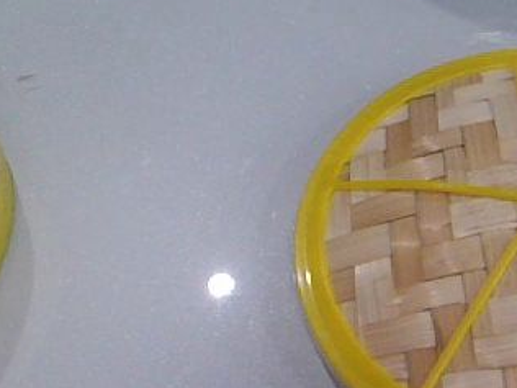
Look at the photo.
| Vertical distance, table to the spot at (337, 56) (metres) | 0.000 |
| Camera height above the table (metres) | 0.321 |
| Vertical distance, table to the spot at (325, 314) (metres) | 0.019 |
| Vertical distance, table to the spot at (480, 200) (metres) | 0.036 |
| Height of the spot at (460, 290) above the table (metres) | 0.032 |
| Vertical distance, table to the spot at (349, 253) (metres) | 0.023 |
